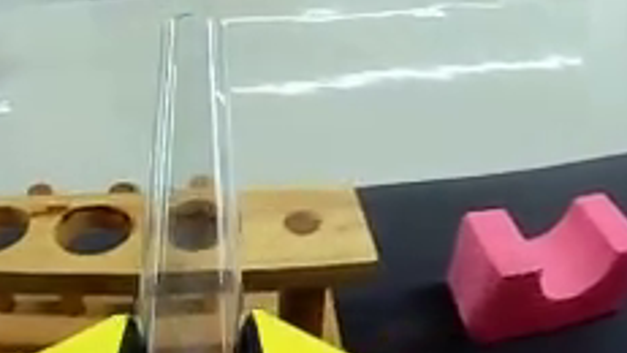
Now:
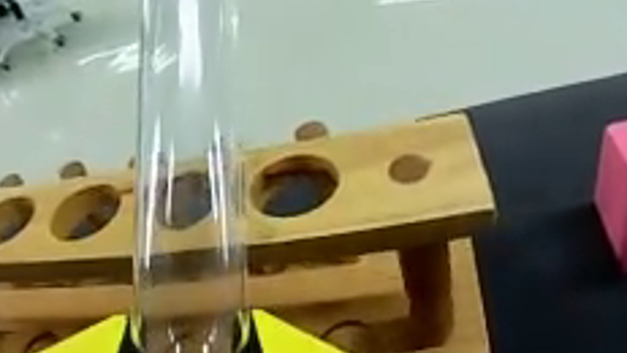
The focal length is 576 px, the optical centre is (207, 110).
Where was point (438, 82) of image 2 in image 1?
[281, 175]
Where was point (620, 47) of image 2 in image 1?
[467, 162]
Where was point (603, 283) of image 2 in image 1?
[448, 352]
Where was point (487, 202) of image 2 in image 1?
[372, 255]
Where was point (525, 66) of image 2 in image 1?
[370, 170]
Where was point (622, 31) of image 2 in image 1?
[472, 147]
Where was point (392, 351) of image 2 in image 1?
out of view
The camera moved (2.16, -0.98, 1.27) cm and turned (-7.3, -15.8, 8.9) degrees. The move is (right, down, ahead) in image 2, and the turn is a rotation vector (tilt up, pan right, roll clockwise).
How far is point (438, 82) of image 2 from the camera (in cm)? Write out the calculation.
Match in image 1: (281, 175)
Lens distortion: too large to triangulate
Estimated depth ≈ 170.9 cm
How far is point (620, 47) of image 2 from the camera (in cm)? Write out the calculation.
Match in image 1: (467, 162)
Lens distortion: too large to triangulate
Estimated depth ≈ 151.4 cm
